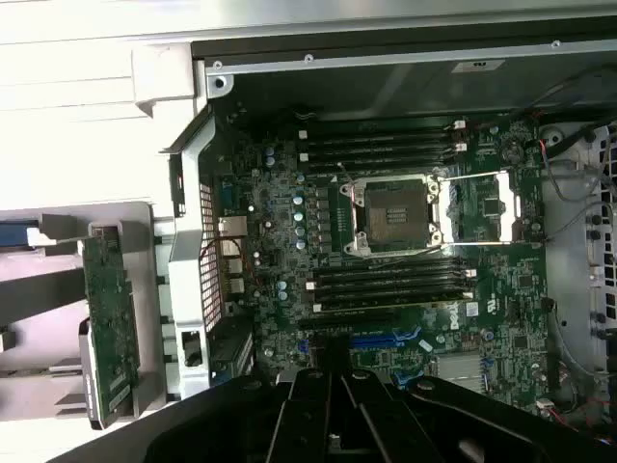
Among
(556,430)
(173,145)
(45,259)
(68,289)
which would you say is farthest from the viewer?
(45,259)

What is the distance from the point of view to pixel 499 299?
0.360 meters

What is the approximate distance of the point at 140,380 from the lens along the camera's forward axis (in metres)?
0.349

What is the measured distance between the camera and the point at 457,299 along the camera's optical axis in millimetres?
353

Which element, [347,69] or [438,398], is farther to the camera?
[347,69]

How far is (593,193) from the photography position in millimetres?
368

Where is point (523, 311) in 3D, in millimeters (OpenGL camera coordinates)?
(207, -72, -361)

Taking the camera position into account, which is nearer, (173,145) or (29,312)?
(173,145)

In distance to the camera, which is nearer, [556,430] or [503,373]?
[556,430]

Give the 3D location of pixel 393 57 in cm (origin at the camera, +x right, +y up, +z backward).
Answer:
(4.7, 9.8, -20.6)

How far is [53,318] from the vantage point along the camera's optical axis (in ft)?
1.195

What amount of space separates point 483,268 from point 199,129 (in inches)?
11.21

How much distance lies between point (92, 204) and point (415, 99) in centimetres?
31.3

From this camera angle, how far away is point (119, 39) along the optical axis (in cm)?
36.3

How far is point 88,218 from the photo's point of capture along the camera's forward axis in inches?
14.31

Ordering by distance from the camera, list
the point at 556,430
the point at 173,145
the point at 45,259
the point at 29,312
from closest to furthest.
1. the point at 556,430
2. the point at 173,145
3. the point at 29,312
4. the point at 45,259

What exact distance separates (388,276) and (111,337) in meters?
0.247

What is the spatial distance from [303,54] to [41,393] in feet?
1.291

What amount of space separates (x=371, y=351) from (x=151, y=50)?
29.9 cm

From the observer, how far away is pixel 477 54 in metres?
0.207

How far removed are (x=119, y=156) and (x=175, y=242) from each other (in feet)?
0.666

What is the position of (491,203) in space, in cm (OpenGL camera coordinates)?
(17.4, 3.1, -35.7)

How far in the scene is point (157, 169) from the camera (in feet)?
1.204
